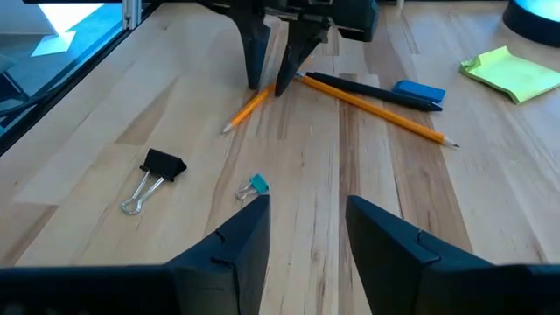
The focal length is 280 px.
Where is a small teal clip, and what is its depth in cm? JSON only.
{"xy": [258, 185], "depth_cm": 22.7}
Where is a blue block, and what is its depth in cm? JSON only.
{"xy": [418, 90], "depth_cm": 29.2}
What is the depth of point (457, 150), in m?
0.244
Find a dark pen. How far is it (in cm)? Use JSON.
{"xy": [376, 90], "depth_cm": 29.5}
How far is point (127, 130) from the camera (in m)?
0.281
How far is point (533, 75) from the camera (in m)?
0.302
